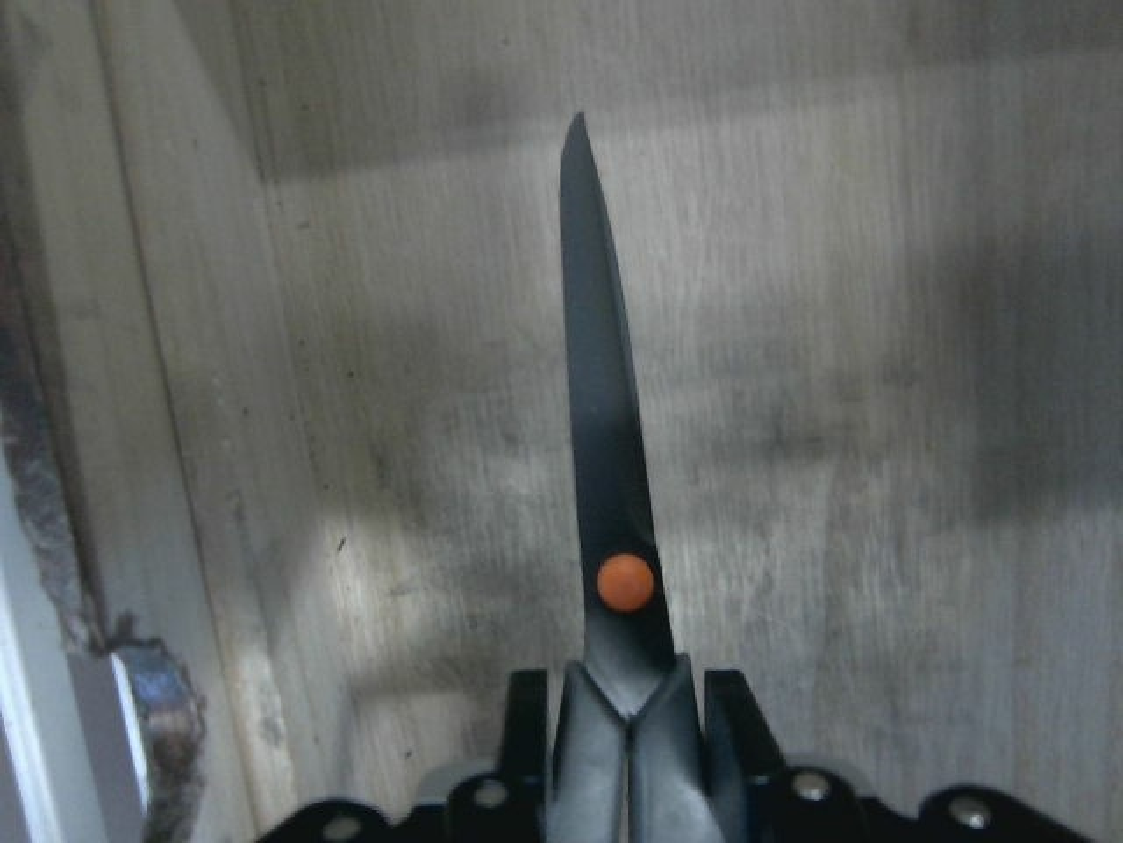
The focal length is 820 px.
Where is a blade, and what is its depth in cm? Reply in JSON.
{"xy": [629, 650], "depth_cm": 14.1}
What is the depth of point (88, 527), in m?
0.12
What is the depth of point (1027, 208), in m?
0.17
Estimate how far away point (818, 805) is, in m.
0.11
